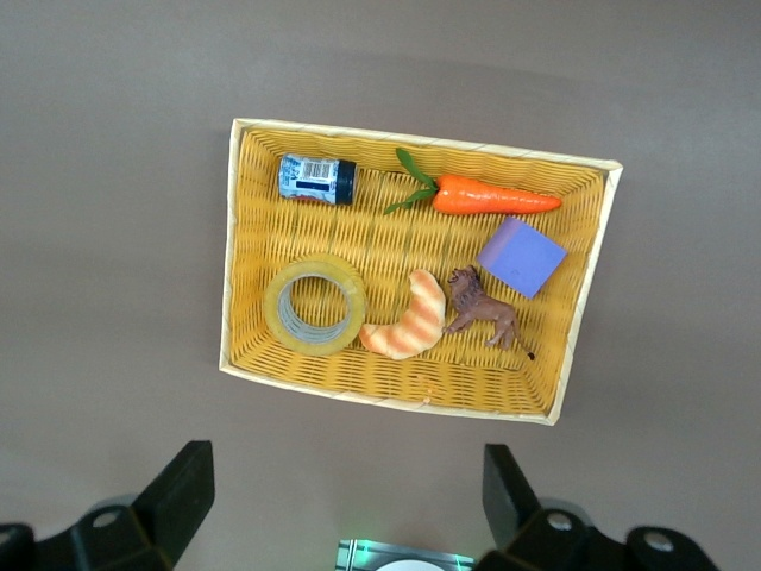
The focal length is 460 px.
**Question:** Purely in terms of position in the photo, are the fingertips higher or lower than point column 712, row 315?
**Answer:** lower

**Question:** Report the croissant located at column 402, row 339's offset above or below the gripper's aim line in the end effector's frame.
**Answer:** down by 4 centimetres

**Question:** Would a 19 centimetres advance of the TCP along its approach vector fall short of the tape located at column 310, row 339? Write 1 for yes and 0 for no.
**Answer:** 1

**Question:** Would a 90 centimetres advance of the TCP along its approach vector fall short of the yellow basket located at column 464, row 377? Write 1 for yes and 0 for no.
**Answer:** 0

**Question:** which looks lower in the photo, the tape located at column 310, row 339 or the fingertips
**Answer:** the fingertips

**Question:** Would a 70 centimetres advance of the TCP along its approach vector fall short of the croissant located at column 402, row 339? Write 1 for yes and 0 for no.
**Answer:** 0

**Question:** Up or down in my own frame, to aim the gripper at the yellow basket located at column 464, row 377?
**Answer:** down

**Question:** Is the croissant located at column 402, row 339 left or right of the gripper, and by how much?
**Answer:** right by 4 centimetres

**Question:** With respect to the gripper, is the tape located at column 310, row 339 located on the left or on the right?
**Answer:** left

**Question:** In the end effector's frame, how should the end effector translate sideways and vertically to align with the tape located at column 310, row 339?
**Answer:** left by 7 centimetres; down by 4 centimetres

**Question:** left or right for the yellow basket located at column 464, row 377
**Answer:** right

